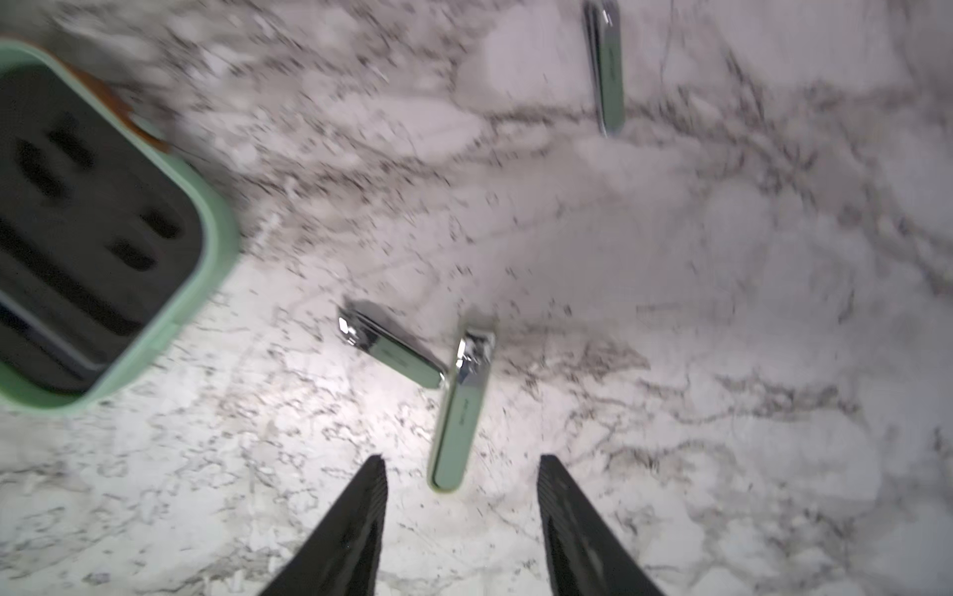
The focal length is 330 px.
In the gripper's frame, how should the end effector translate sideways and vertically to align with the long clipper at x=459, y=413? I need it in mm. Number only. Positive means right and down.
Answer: (-4, 41)
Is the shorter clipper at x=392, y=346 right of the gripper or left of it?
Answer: left
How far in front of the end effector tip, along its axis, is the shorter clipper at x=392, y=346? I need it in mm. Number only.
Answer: 68
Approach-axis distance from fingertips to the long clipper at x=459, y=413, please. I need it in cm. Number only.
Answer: 6.4
